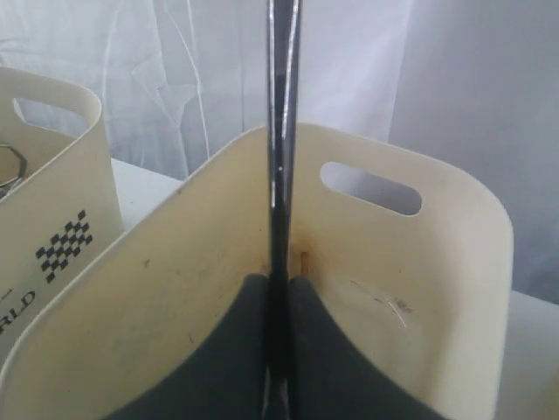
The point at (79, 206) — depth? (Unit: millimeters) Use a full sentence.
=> The distance between the lens and the point at (79, 206) is 315 mm.
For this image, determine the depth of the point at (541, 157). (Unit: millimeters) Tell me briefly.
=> The scene depth at the point at (541, 157) is 360 mm.
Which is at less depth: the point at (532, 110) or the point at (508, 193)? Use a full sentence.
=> Depth-wise, of the point at (532, 110) and the point at (508, 193), the nearer is the point at (532, 110).
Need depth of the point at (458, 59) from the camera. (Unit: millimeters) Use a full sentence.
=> The point at (458, 59) lies at roughly 338 mm from the camera.
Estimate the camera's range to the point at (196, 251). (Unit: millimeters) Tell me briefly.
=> The point at (196, 251) sits 297 mm from the camera.
